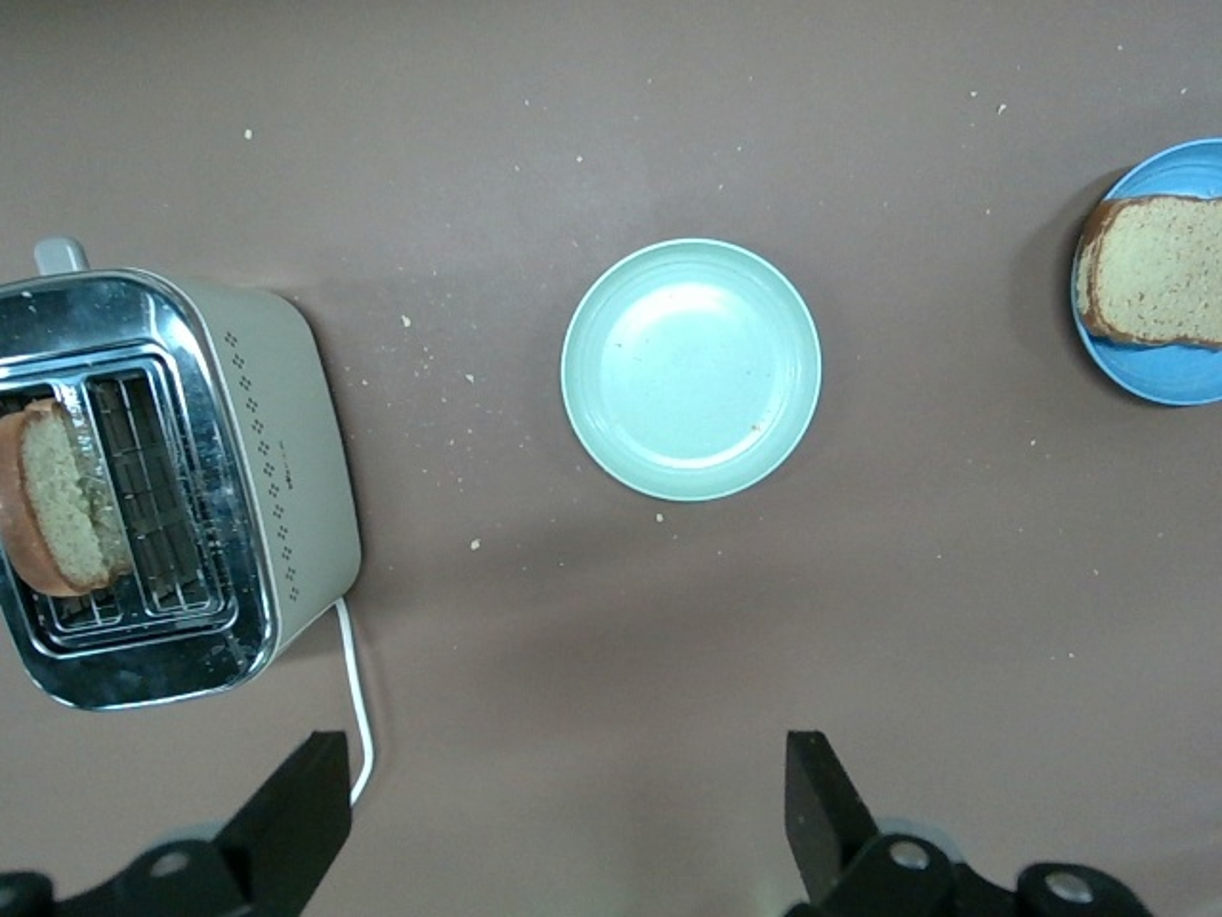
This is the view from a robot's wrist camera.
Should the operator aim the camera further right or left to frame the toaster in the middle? left
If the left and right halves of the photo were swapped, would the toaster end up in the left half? no
